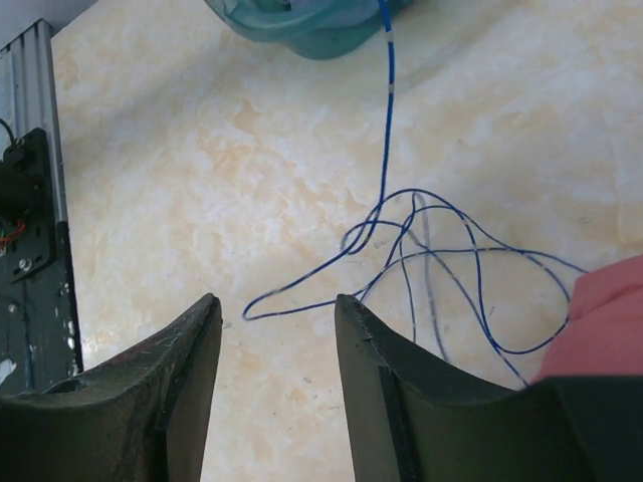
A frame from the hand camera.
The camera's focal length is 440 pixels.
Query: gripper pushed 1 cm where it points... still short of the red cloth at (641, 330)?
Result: yes
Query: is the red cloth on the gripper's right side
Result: yes
